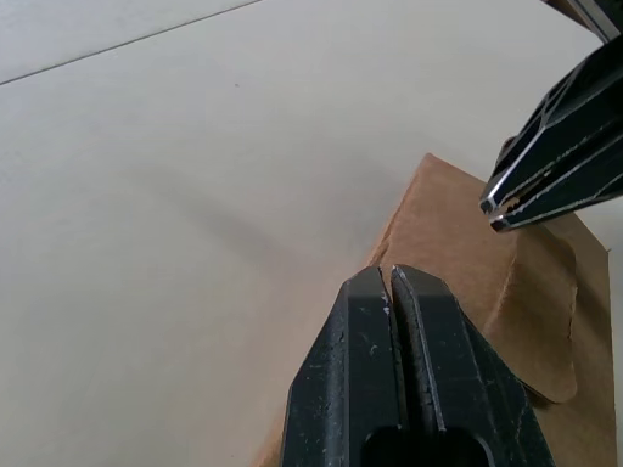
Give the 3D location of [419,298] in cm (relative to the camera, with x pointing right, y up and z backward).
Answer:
(1.7, -1.0, -7.2)

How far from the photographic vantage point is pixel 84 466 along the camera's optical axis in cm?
11.8

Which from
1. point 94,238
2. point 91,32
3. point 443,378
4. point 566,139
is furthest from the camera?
point 91,32

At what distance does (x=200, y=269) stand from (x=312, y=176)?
0.236ft

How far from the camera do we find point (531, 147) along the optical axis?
0.106m

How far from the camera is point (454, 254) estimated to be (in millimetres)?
116

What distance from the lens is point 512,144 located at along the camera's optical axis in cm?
11.3

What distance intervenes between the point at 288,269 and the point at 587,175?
0.348 ft

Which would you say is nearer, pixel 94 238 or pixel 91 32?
pixel 94 238

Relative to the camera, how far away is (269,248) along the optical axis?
0.597 ft

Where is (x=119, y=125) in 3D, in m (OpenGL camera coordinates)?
(-0.078, 0.044, -0.201)

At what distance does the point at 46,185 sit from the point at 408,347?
152 mm

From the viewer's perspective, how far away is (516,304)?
10.7 centimetres

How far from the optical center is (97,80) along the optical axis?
8.40 inches

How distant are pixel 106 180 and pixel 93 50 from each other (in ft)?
0.267

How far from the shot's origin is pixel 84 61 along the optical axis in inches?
8.59

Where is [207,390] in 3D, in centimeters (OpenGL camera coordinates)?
(-3.0, -4.5, -13.9)

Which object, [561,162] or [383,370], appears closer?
[383,370]

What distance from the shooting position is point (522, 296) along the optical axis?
0.360 feet

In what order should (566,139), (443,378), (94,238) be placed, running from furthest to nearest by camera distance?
1. (94,238)
2. (566,139)
3. (443,378)

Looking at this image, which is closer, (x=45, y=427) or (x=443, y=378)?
(x=443, y=378)

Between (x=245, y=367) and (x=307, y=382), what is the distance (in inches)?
3.41

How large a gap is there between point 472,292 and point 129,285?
106mm
